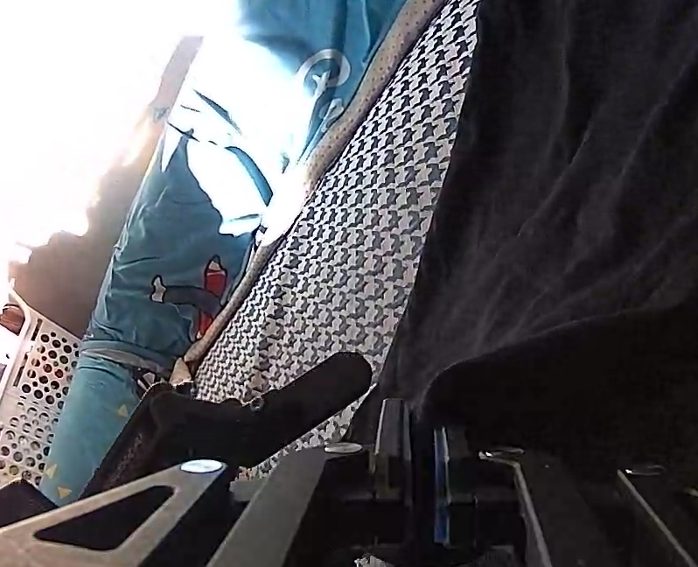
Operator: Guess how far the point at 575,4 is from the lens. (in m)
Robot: 0.289 metres or so.
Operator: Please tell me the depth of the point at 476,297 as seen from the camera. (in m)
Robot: Approximately 0.305 metres.
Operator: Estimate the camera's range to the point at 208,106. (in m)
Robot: Around 0.681 metres.
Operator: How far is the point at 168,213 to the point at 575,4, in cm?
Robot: 61.1 centimetres or so.
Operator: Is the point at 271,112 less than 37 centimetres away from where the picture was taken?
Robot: no
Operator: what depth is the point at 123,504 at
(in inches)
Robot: The point at 123,504 sits about 3.2 inches away.
